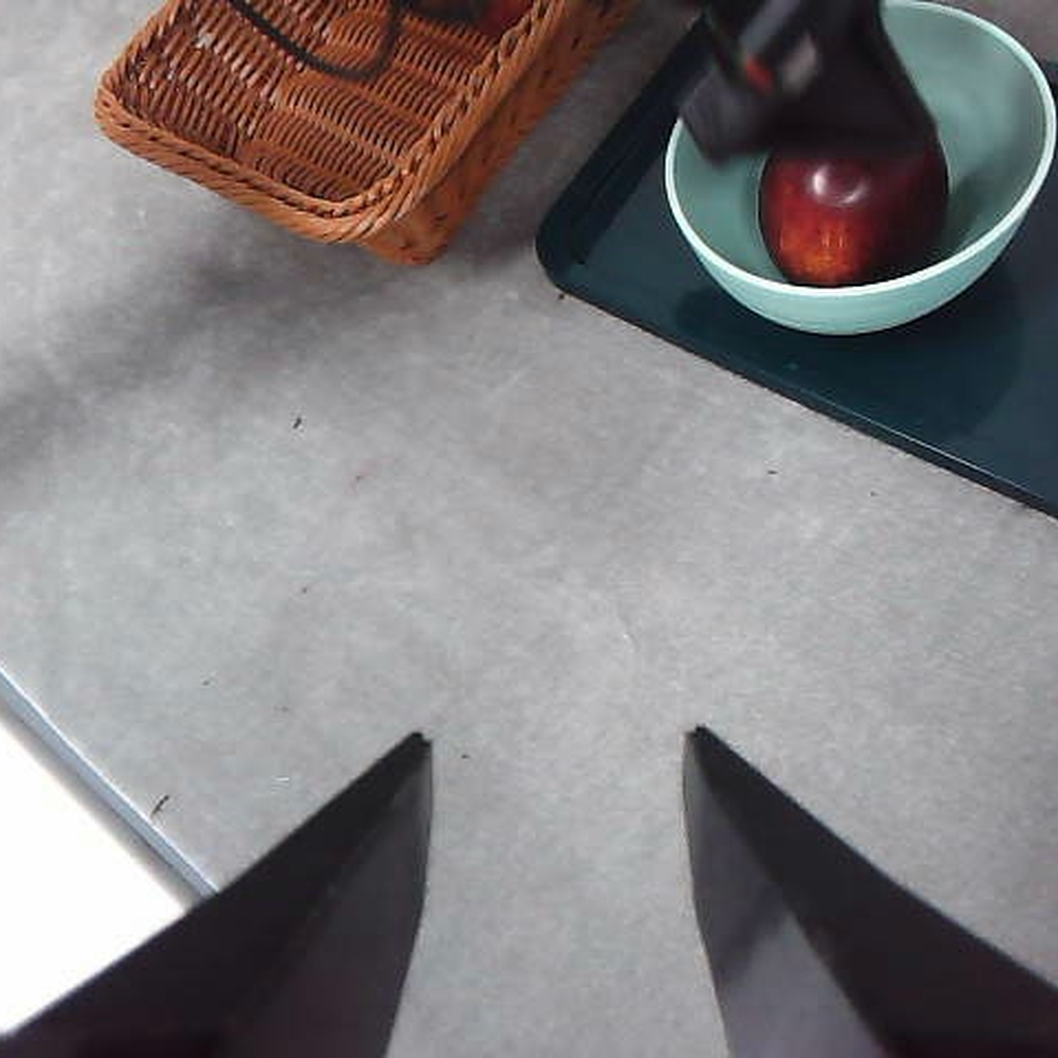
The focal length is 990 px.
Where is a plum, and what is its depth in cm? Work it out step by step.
Pixel: (849, 210)
Edges: (760, 228), (943, 202)
Span in the image = √((943 − 760)² + (228 − 202)²) = 185 px
True span ≈ 5.8 cm
Depth = focal length × true span / span in the image = 990 × 5.8 / 185 = 31.0 cm
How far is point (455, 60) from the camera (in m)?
0.462
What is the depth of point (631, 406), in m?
0.372
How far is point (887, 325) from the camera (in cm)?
32.0
